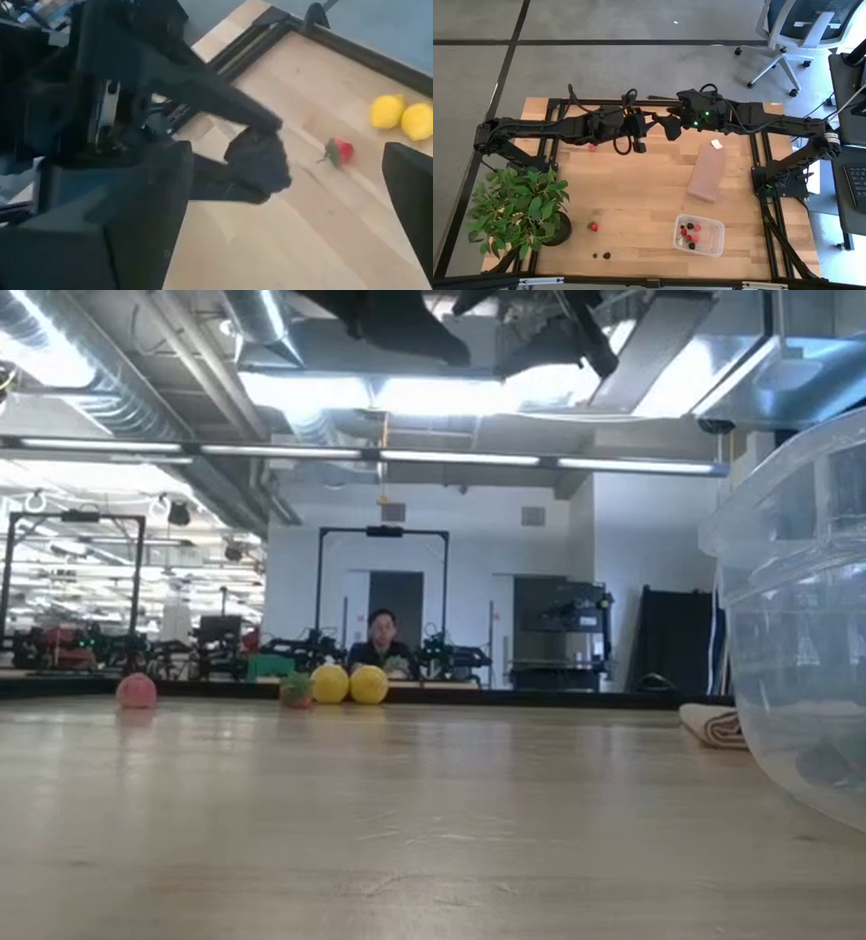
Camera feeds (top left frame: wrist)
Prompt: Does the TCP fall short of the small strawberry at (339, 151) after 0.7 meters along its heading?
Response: no

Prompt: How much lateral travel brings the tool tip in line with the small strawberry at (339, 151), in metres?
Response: right: 0.094 meters

